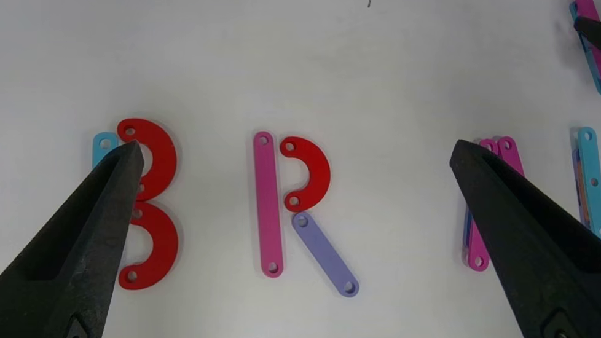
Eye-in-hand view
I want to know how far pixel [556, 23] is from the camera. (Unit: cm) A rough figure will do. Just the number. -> 48
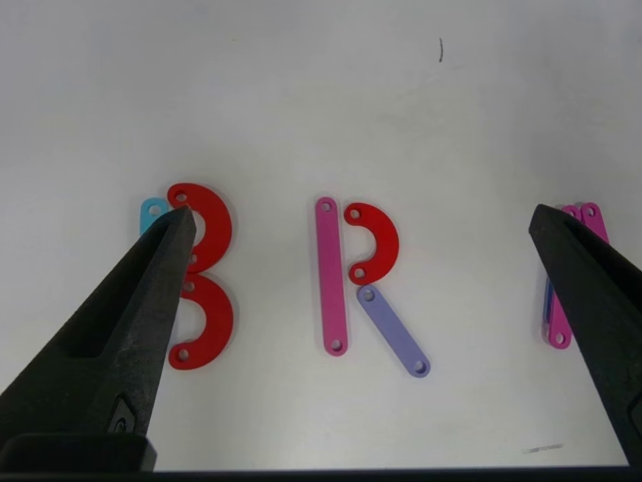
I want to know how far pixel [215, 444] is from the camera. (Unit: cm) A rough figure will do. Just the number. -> 32
